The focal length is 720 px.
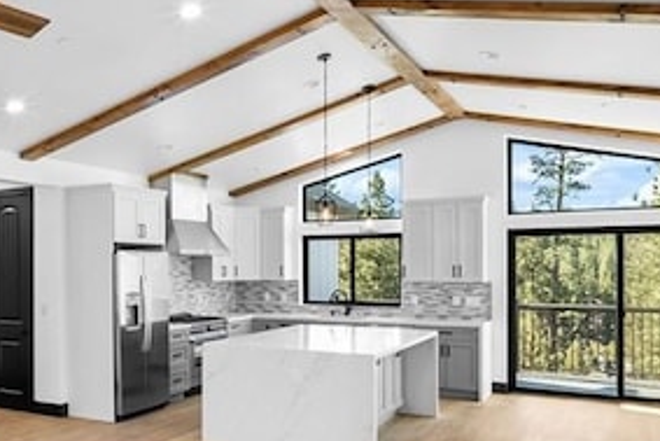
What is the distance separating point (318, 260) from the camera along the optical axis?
9.66 metres

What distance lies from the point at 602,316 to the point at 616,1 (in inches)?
187

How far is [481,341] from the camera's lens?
8.19 m

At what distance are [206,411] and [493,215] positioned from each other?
4.43 metres

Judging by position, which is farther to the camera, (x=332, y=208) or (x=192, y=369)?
(x=332, y=208)

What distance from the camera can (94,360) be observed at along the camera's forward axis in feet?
21.8

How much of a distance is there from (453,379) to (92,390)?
3.91 m

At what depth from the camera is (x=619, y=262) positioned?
27.6 ft

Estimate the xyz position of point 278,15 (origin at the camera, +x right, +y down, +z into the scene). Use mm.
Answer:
(-395, -1471, 5231)

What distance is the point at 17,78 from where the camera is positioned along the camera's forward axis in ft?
16.2

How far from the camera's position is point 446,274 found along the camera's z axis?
8.63 m

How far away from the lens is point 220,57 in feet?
18.7

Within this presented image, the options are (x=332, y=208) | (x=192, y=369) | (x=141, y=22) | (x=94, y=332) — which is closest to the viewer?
(x=141, y=22)

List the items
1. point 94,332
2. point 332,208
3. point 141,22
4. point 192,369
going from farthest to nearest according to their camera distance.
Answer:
1. point 332,208
2. point 192,369
3. point 94,332
4. point 141,22

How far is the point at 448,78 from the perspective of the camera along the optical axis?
22.7ft

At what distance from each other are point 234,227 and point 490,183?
311 cm

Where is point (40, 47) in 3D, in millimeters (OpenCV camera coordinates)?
(-1949, -1168, 4615)

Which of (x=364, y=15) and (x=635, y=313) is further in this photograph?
(x=635, y=313)

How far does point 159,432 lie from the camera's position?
6166 mm

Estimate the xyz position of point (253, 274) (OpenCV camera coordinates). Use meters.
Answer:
(-1.04, 0.70, 9.37)

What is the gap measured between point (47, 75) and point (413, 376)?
14.7ft

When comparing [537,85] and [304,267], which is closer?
[537,85]

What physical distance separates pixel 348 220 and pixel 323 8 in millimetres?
4733
